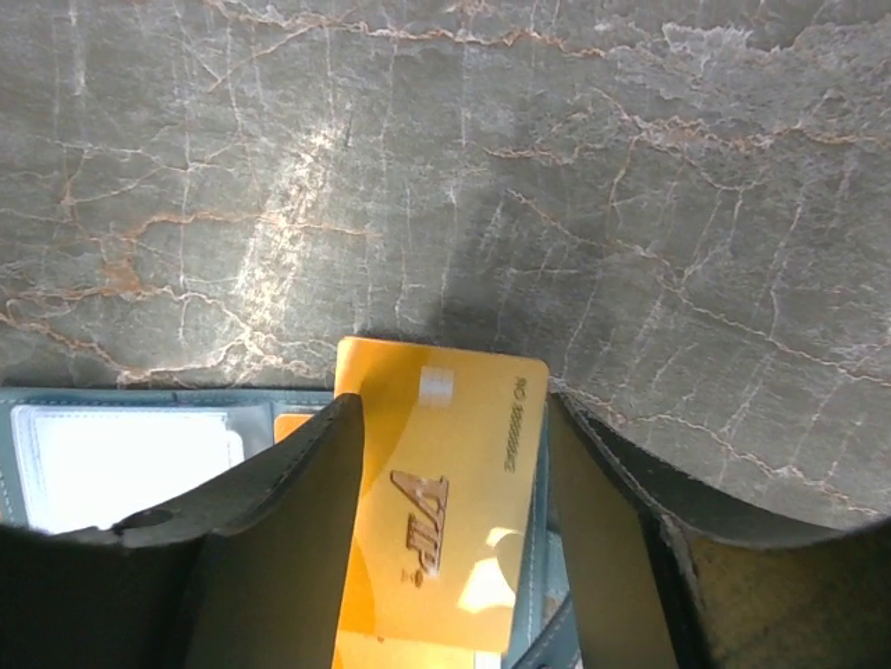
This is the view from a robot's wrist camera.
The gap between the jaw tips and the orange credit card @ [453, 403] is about 0.6 cm.
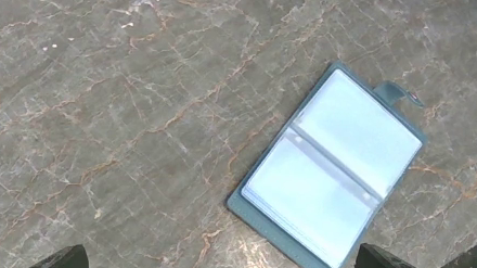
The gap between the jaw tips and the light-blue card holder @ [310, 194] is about 22.7 cm.
